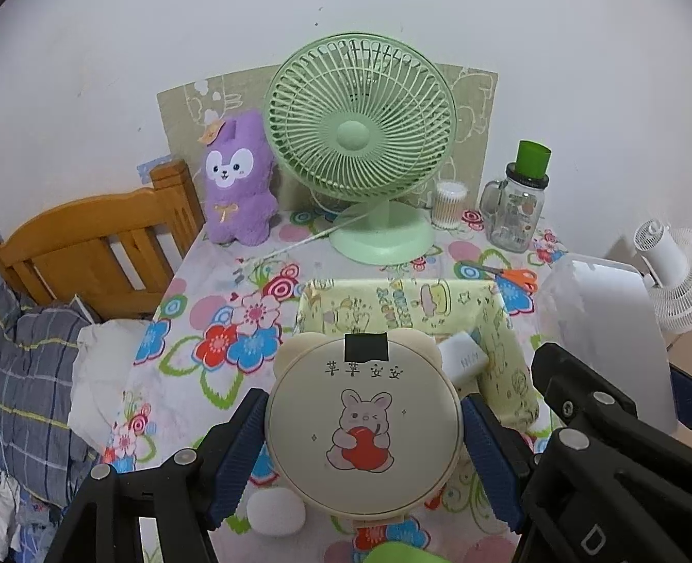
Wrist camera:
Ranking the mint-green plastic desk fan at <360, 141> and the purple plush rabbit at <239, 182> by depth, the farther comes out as the purple plush rabbit.
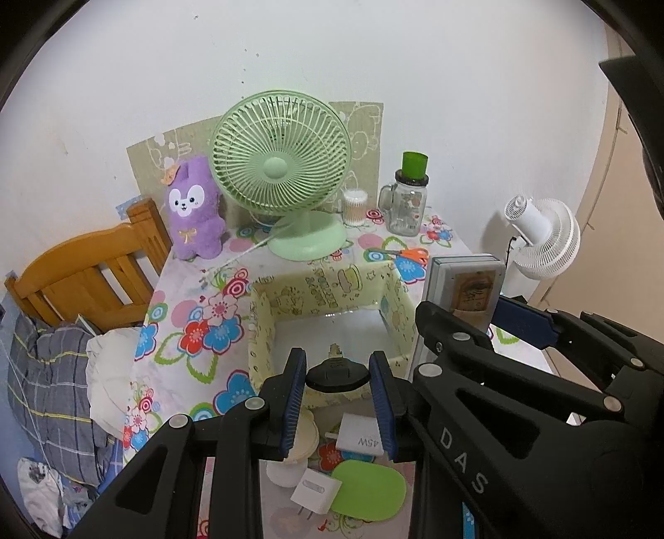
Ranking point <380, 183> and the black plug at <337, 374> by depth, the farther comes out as point <380, 183>.
